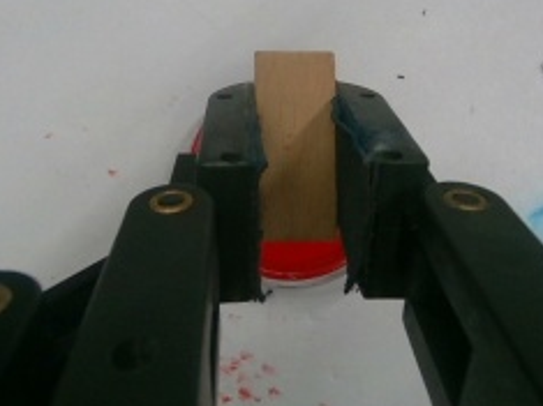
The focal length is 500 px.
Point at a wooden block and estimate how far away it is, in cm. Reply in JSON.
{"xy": [294, 72], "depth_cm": 10.5}
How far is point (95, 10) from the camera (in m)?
0.221
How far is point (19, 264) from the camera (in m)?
0.196
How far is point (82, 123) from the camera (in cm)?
20.9
